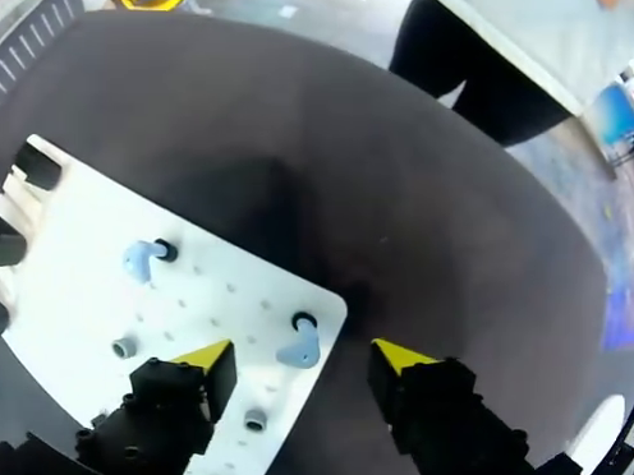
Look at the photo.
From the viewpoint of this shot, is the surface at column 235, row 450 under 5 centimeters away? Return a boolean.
False
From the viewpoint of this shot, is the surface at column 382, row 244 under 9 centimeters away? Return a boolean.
False
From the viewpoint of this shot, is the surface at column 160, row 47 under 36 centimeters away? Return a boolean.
True
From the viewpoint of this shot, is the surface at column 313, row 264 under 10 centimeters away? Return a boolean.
False
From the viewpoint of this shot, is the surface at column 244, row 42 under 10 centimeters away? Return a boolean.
False
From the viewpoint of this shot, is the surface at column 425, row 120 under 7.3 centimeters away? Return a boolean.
False
